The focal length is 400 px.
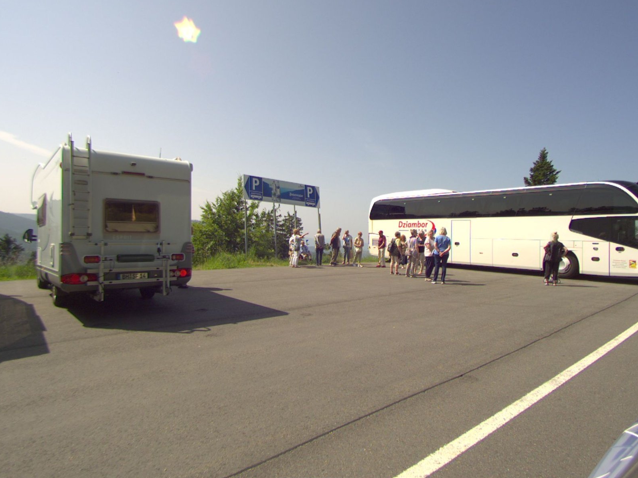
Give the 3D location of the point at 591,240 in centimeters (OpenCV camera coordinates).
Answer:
(936, 5, 1372)

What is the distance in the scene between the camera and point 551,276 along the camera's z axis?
1251 cm

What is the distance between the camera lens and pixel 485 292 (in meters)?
10.4

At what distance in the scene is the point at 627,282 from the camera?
42.2 ft

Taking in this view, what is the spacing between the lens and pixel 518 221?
15661 millimetres

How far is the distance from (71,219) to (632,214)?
50.6 feet

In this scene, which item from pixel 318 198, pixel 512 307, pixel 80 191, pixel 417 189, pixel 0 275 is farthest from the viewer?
pixel 318 198

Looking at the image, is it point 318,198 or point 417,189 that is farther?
point 318,198

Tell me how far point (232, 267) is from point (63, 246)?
10.0 metres

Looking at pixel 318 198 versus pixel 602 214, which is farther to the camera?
pixel 318 198

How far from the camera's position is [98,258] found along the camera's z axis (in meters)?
6.54

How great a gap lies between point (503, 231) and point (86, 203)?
14778mm

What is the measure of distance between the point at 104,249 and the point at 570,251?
48.2 feet

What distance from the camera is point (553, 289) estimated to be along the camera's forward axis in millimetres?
11157

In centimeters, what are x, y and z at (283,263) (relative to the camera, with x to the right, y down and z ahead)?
(-170, 112, 1893)

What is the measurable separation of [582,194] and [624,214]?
147 cm

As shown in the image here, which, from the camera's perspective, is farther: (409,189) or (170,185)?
(409,189)

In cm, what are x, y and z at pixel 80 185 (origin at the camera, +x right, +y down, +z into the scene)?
(-401, -86, 667)

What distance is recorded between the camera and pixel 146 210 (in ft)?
27.6

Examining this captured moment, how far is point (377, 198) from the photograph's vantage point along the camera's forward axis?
21.8 m

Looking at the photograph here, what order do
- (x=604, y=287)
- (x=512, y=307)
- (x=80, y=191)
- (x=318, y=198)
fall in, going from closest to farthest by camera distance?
(x=80, y=191) < (x=512, y=307) < (x=604, y=287) < (x=318, y=198)

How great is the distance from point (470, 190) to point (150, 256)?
14302 mm

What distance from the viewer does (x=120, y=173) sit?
707cm
